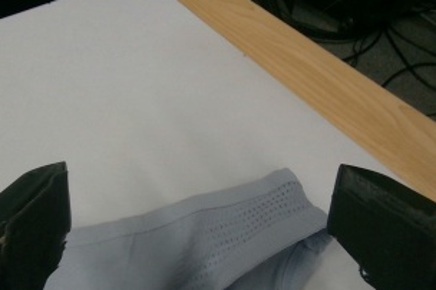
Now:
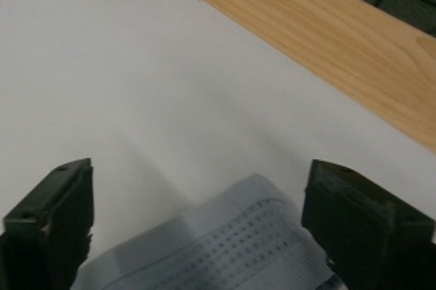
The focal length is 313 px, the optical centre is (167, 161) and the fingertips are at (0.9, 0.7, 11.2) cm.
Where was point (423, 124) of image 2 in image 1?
[398, 162]
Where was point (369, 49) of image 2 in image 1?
[364, 108]
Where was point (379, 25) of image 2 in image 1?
[372, 92]
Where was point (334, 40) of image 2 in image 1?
[339, 98]
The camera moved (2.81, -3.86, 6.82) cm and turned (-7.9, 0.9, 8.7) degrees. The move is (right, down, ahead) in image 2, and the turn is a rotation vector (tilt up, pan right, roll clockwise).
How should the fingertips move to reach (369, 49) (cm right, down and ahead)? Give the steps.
Match in image 1: (364, 108)
Lens distortion: small
Corrected for the turn = (364, 108) rotated by (7.9, -0.9, -8.7) degrees = (351, 33)
Parallax in x = 351 − 369 = -18 px
Pixels from centre = 351 − 167 = 184 px
Depth = (focal length × move right − pixels from centre × move ahead) / parallax = (313 × 2.81 − 184 × 6.82) / (-18) = (879.53 − 1254.88) / (-18) = -375.35 / (-18) = 20.9 cm
Right of the camera ≈ 13.7 cm
Down from the camera ≈ -7.6 cm
Offset = (right, down, depth) − fingertips = (13.7, -7.6, 20.9) − (0.9, 0.7, 11.2) = (12.8, -8.3, 9.7) cm
Would closing now pinch that exact spot? no
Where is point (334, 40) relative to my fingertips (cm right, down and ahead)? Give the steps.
Match in image 1: (339, 98)
Lens distortion: small
Corrected for the turn = (339, 98) rotated by (7.9, -0.9, -8.7) degrees = (325, 26)
Parallax in y = 26 − 40 = -14 px
Pixels from centre = 26 − 161 = -135 px
Depth = (focal length × move down − pixels from centre × move ahead) / parallax = (313 × (-3.86) − (-135) × 6.82) / (-14) = (-1208.18 − (-920.7)) / (-14) = -287.48 / (-14) = 20.5 cm
Right of the camera = (x − centre x) × depth / focal length = (334 − 167) × 20.5 / 313 = 10.9 cm
Down from the camera = (y − centre y) × depth / focal length = (40 − 161) × 20.5 / 313 = -7.9 cm
Offset = (right, down, depth) − fingertips = (10.9, -7.9, 20.5) − (0.9, 0.7, 11.2) = (10.0, -8.6, 9.3) cm
Would closing now pinch that exact spot? no
